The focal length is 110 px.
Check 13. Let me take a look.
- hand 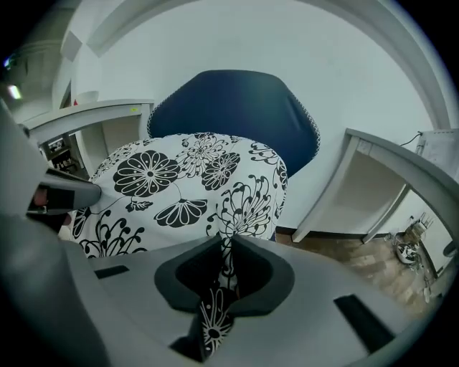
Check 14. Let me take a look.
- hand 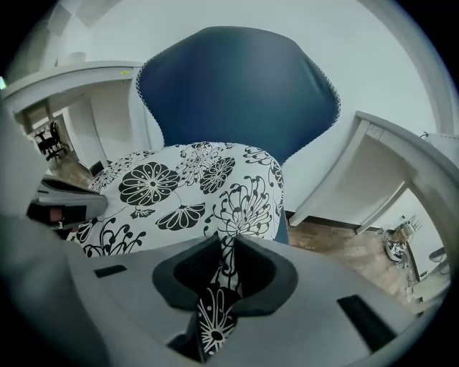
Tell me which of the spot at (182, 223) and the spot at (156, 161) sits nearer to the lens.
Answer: spot at (182, 223)
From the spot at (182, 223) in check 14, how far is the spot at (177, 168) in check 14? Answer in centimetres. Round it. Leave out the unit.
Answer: 10
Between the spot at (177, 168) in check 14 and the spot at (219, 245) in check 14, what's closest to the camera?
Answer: spot at (219, 245) in check 14
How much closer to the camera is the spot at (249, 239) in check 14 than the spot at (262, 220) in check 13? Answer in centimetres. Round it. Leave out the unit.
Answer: 3
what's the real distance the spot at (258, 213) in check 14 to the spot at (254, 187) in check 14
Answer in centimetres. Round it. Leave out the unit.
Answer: 3
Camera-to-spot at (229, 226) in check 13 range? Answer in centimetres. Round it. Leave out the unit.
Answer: 11
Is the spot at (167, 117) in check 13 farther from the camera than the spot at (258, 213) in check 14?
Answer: yes
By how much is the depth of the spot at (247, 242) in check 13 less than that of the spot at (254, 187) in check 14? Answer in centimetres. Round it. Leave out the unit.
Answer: 5
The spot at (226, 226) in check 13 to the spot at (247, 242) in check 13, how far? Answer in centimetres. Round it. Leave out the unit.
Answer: 3
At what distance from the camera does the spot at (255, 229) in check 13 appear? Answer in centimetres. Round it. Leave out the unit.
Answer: 12
